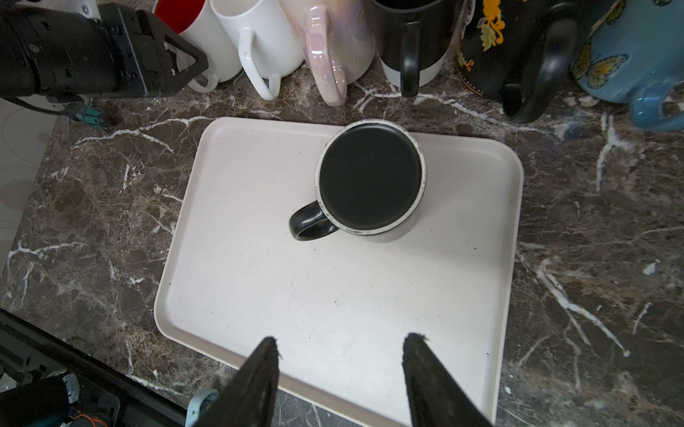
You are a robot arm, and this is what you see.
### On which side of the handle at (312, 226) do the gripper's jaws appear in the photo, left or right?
right

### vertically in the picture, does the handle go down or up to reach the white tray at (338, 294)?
down

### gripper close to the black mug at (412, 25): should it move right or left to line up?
right

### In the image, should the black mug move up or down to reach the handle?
down

